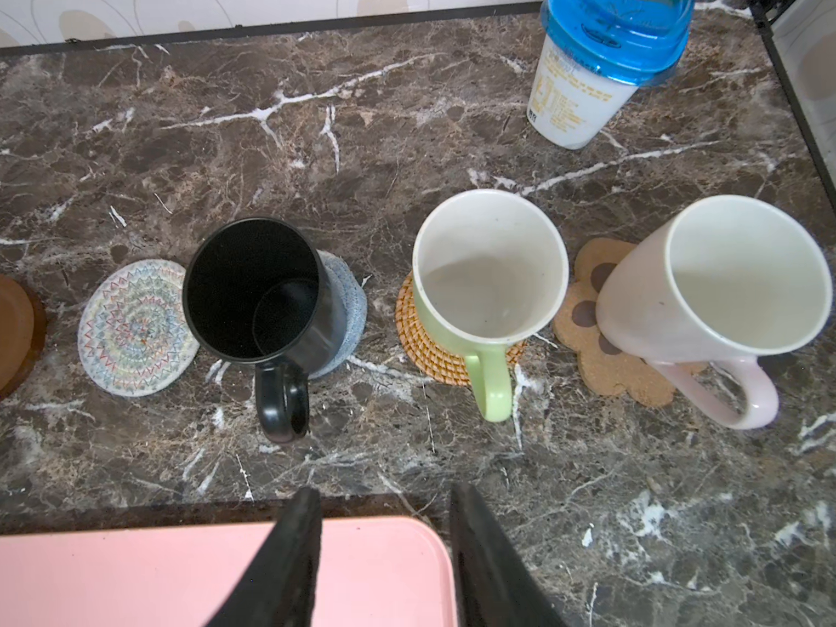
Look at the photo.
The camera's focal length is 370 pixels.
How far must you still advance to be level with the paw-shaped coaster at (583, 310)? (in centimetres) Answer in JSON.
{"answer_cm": 19.6}
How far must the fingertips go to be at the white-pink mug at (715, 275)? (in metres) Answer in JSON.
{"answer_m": 0.268}
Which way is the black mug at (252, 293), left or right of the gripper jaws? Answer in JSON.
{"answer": "left"}
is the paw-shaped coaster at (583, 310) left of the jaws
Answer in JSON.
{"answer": false}
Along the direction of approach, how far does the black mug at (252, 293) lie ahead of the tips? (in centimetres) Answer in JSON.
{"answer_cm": 19.2}
